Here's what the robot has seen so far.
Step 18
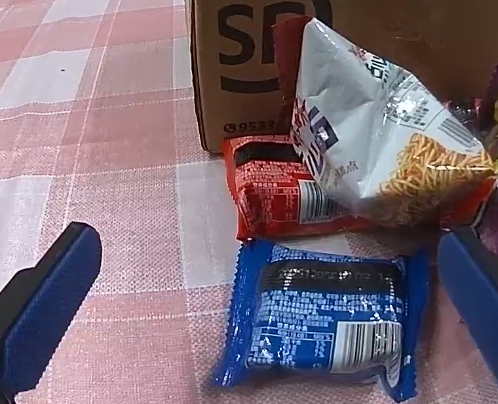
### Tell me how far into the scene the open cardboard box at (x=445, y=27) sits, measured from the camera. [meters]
0.230 meters

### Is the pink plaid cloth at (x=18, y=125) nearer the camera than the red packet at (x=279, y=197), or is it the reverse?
The red packet

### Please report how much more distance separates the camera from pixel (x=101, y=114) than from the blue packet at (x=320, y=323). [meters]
0.149 meters

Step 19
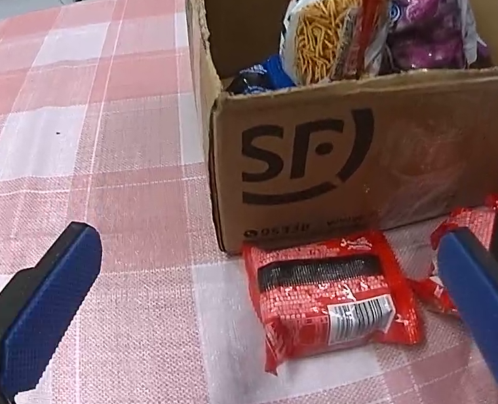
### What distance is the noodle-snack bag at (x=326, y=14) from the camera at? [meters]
0.191 meters

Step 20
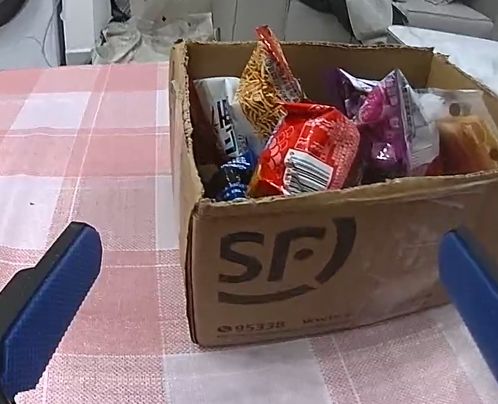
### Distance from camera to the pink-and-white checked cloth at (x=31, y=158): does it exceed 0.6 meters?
No

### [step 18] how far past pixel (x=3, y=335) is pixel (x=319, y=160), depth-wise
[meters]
0.140 meters

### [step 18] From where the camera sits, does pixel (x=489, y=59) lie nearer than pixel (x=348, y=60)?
No

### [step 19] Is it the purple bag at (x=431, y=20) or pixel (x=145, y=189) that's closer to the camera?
The purple bag at (x=431, y=20)

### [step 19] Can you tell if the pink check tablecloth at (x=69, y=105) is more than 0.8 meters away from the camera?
No

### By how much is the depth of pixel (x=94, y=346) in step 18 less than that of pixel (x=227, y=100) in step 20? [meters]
0.092 meters

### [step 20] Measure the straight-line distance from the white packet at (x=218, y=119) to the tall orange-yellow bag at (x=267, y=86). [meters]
0.056 meters

